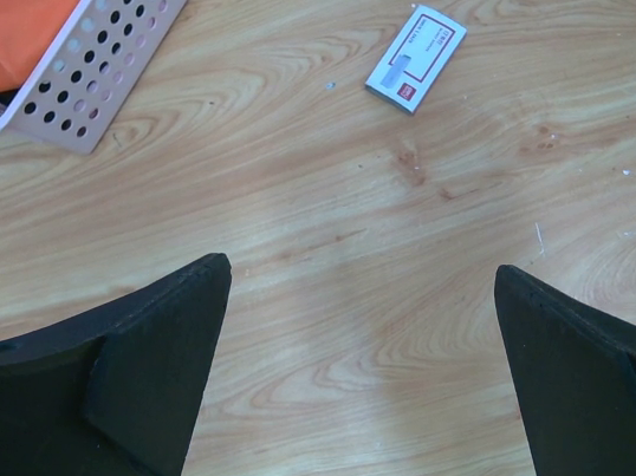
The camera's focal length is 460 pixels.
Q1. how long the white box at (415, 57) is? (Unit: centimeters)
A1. Somewhere around 6.8 cm.

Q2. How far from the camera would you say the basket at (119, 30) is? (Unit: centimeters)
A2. Close to 29.5 cm.

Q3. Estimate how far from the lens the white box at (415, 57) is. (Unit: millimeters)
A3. About 309 mm from the camera.

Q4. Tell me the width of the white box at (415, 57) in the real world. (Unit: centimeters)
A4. It's about 3.8 cm across.

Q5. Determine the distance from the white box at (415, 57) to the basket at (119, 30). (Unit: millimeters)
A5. About 193 mm, straight-line.

